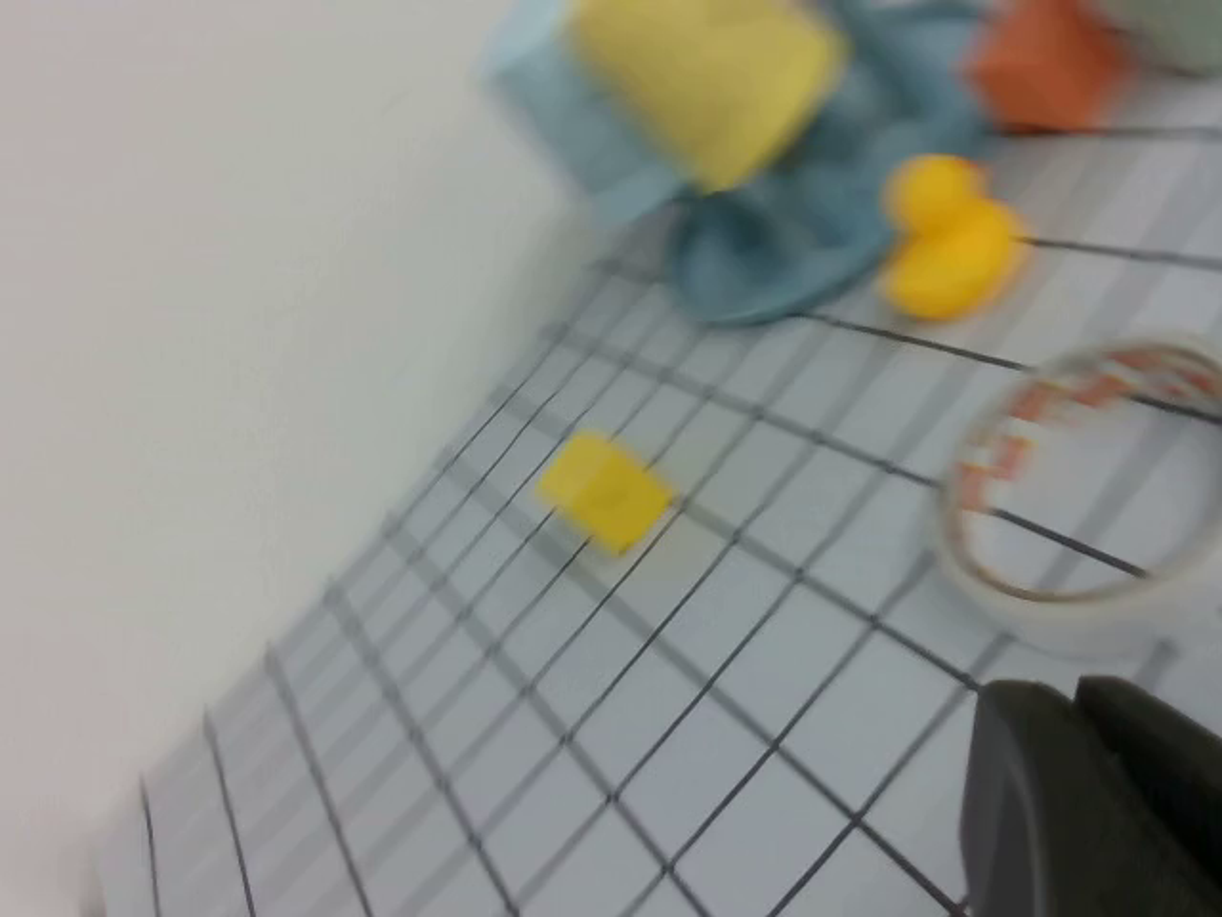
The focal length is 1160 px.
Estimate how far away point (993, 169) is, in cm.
45.0
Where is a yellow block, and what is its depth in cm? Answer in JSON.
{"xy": [722, 77], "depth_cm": 40.9}
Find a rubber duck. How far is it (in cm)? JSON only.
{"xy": [957, 256], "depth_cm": 40.2}
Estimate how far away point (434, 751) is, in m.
0.47
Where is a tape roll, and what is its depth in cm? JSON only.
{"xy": [1169, 602], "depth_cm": 27.9}
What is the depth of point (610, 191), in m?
0.50
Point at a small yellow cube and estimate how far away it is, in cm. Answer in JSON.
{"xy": [596, 482], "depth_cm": 45.2}
